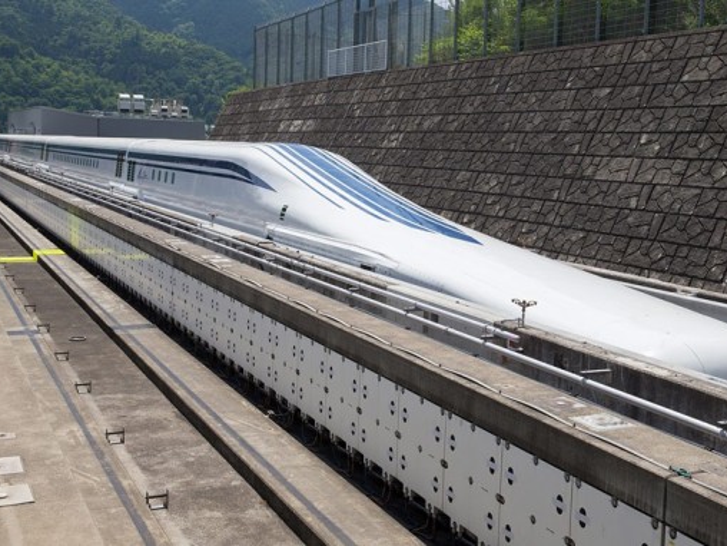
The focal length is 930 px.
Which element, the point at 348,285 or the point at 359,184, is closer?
the point at 348,285

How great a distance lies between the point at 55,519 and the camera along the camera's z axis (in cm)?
631

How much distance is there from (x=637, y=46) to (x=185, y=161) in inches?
472

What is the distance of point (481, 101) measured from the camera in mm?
28308

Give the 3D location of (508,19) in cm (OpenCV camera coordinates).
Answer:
(462, -805, 2960)

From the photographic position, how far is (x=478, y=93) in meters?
28.6

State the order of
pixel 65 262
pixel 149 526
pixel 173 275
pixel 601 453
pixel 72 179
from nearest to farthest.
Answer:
pixel 601 453 → pixel 149 526 → pixel 173 275 → pixel 65 262 → pixel 72 179

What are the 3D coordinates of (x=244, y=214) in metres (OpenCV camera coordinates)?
(-2.64, -1.30, 20.67)

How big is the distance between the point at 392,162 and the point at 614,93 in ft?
32.7

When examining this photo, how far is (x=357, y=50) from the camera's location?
39.2 meters

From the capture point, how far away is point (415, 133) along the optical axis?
102ft

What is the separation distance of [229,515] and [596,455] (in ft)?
13.1

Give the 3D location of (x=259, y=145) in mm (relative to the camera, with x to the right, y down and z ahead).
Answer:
(-2355, -2892, 21242)

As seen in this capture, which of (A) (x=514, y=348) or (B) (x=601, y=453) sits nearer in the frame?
(B) (x=601, y=453)

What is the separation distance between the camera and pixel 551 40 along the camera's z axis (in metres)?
26.9

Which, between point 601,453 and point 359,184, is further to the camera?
point 359,184

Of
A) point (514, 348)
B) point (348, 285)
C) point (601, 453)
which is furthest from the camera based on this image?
point (348, 285)

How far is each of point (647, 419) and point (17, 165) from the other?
144 feet

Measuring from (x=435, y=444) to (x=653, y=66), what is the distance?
17059 millimetres

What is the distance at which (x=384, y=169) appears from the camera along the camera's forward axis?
104ft

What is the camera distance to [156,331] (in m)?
16.5

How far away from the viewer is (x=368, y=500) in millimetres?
8868

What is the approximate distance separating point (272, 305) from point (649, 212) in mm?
11384
